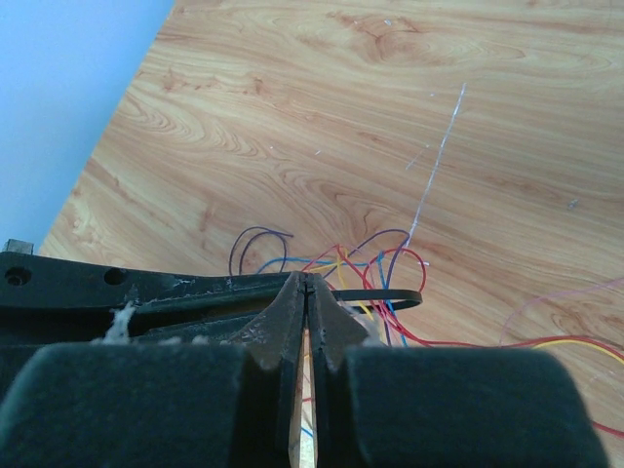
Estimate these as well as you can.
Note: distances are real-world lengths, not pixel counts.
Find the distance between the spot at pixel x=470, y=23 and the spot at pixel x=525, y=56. 66 millimetres
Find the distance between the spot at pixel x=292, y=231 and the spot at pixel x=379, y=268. 103 millimetres
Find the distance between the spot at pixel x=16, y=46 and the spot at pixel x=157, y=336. 624 millimetres
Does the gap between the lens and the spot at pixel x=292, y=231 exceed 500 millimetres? no
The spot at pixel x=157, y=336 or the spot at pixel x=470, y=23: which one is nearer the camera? the spot at pixel x=157, y=336
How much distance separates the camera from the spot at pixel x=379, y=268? 340 millimetres
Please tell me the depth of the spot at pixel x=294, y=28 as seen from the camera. 478 millimetres
